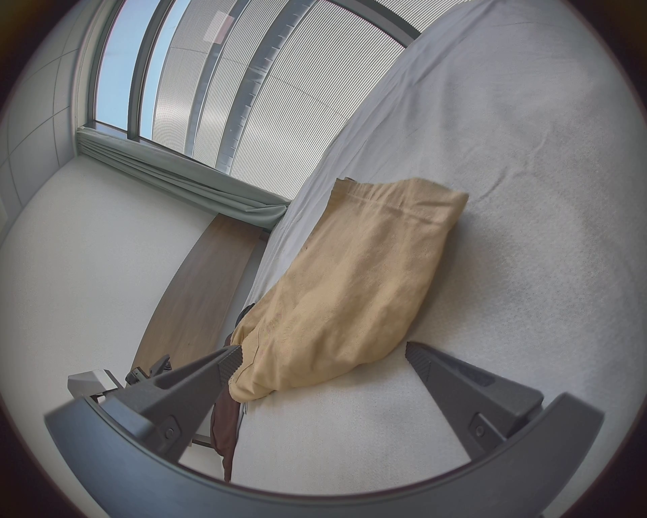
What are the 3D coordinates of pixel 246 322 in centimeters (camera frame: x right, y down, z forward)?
(-17.8, 14.7, 37.4)

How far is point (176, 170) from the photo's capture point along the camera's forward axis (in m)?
0.936

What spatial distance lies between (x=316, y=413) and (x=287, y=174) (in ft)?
4.405

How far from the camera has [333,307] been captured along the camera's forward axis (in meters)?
0.116

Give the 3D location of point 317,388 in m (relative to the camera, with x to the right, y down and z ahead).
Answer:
(-0.004, 0.117, 0.137)

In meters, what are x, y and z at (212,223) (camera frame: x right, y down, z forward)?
(-0.837, -0.272, 1.178)

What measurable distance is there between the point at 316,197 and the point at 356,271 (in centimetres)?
43.0

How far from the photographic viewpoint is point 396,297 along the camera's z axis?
86 mm

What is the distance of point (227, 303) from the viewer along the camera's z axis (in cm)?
94.6

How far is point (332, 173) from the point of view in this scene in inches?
18.16

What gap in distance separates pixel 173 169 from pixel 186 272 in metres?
0.762

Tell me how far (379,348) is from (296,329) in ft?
0.270

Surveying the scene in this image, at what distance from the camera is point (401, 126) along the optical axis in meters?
0.200

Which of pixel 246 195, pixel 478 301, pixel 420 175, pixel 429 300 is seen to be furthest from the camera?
pixel 246 195

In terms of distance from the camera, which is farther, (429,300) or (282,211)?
(282,211)

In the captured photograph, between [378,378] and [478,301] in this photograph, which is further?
[378,378]

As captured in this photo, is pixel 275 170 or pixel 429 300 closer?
pixel 429 300

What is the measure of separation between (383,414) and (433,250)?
9.6cm

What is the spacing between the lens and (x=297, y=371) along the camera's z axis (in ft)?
0.449

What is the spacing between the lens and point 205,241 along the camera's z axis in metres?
1.075

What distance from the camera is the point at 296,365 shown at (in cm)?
13.5

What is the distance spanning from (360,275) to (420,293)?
0.123 ft

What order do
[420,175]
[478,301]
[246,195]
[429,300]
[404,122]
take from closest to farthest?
[478,301] → [429,300] → [420,175] → [404,122] → [246,195]
